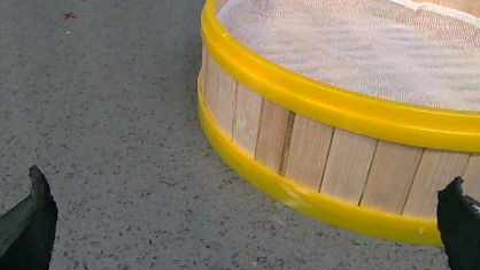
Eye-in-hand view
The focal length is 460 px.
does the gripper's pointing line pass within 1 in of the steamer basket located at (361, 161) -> no
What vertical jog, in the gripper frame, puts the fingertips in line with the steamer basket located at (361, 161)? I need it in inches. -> down 1.8 in
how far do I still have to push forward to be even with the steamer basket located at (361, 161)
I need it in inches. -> 3.0 in
